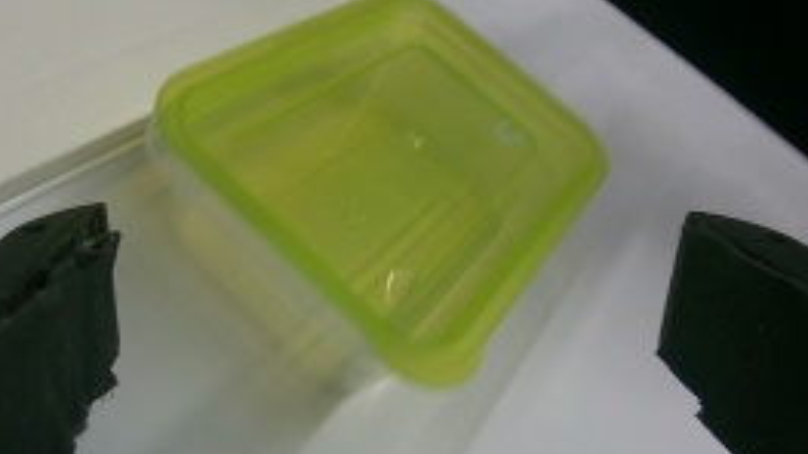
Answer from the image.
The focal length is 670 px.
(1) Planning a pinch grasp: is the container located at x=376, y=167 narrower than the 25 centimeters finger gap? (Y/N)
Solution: Y
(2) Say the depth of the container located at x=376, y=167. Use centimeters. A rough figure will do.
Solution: 27 centimeters
